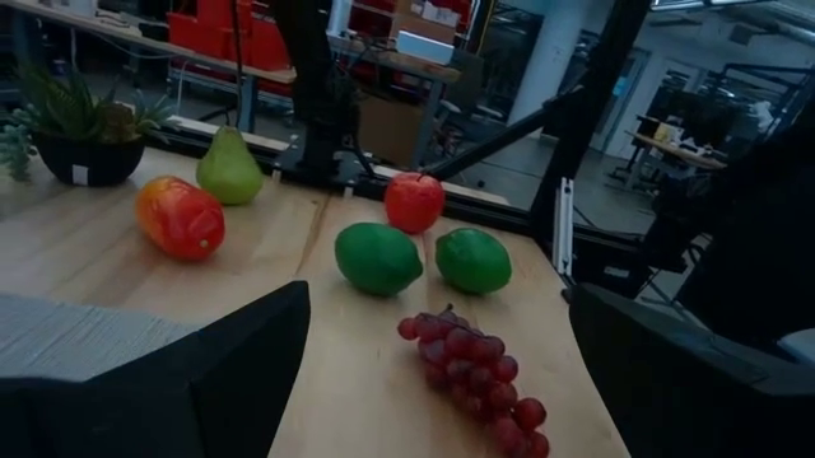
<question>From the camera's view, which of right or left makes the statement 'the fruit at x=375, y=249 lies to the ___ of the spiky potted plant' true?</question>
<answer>Right.</answer>
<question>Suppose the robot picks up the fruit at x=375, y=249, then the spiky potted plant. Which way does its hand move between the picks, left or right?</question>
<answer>Left.</answer>
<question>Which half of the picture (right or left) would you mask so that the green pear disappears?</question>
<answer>Left.</answer>
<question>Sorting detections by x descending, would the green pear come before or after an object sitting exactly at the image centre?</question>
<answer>After.</answer>
